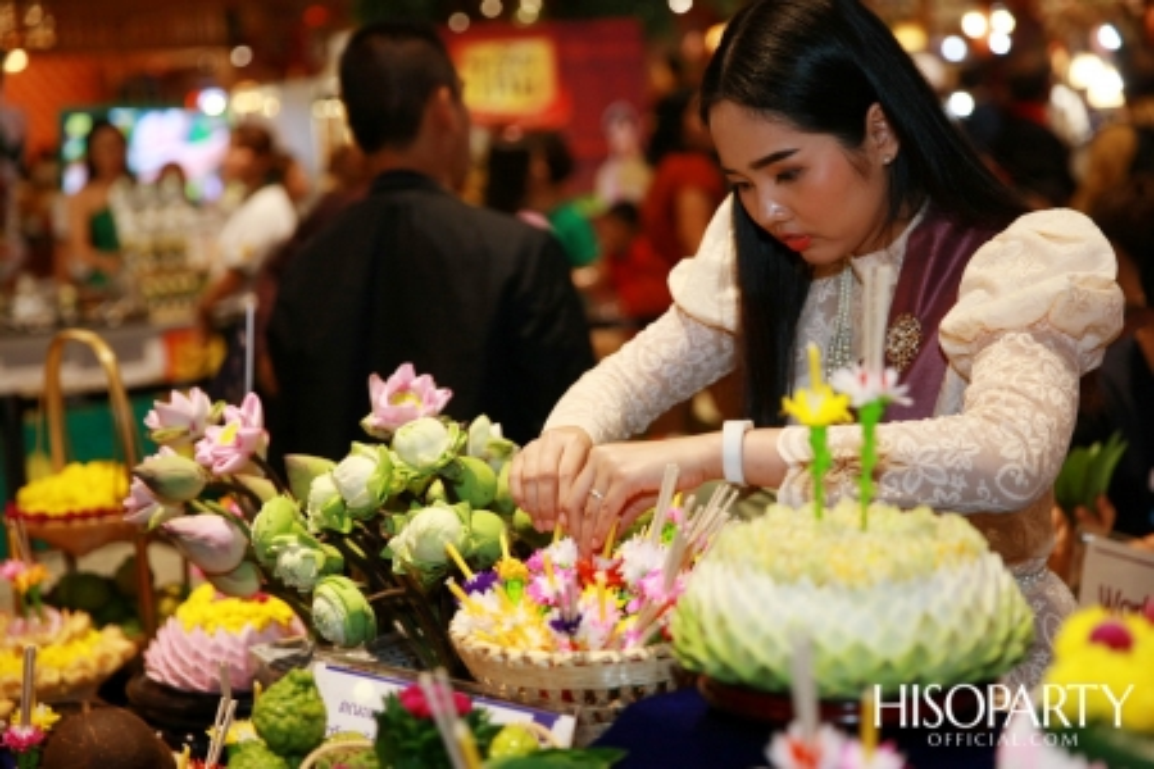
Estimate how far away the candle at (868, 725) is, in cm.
87.5
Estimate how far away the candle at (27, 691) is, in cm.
156.1
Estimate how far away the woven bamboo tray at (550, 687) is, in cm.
129.0
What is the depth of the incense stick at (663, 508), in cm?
140.4
